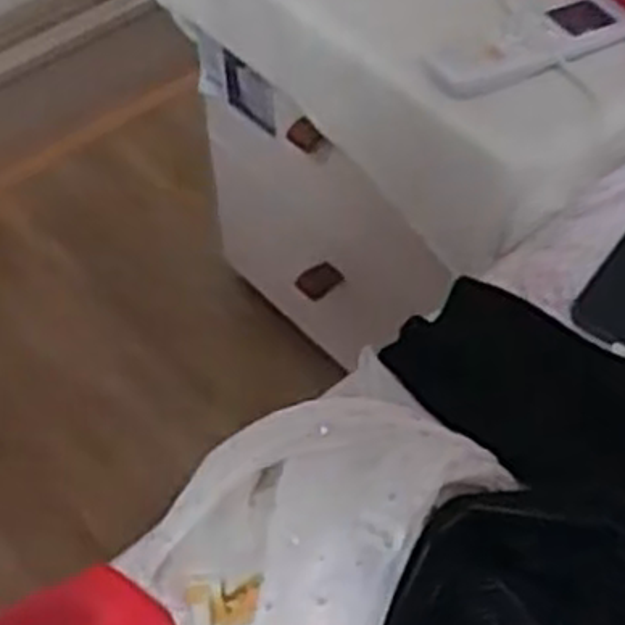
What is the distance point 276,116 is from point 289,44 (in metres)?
0.064

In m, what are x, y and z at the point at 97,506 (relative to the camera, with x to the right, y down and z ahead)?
(-0.207, 0.187, 1.090)

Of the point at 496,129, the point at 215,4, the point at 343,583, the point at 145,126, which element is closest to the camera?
the point at 343,583

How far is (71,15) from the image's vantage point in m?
1.384

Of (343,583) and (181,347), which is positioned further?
(181,347)

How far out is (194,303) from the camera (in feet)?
4.241

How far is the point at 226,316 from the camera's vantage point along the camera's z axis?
4.215 feet

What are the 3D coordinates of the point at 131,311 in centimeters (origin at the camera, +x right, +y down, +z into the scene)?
(-20.7, -0.1, 129.8)

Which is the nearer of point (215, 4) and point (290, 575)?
point (290, 575)

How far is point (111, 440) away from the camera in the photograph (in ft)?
3.706

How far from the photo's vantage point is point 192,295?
4.243 feet

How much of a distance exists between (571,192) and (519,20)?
0.515 ft

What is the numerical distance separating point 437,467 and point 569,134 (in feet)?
1.118

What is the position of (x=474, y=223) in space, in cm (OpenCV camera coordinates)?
(11.7, -6.5, 82.1)

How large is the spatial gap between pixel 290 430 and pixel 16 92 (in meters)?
0.978

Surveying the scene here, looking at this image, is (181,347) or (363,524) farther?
(181,347)

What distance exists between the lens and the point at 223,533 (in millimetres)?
563

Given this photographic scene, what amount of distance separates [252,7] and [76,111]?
2.023 ft

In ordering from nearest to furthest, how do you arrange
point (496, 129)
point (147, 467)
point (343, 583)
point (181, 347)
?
point (343, 583) → point (496, 129) → point (147, 467) → point (181, 347)

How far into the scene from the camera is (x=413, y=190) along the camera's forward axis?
0.852m

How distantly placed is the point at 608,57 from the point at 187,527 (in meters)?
0.476

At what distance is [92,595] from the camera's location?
596 mm

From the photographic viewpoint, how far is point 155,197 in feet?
4.364
